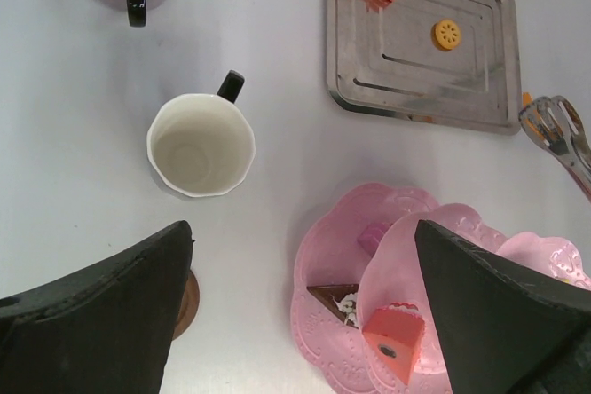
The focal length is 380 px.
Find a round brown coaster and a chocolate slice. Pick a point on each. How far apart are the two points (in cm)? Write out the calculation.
Round brown coaster: pixel (189, 314), depth ≈ 38.0 cm
Chocolate slice: pixel (330, 294), depth ≈ 43.2 cm
Difference across the image ≈ 14.4 cm
Depth difference = 43.2 - 38.0 = 5.2 cm
Straight-line distance = sqrt(difference across the image^2 + depth difference^2) = sqrt(14.4^2 + 5.2^2) = 15.3 cm
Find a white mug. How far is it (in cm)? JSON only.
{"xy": [200, 136], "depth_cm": 37.5}
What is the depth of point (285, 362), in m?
0.419
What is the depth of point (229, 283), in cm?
40.5
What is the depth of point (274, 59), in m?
0.454
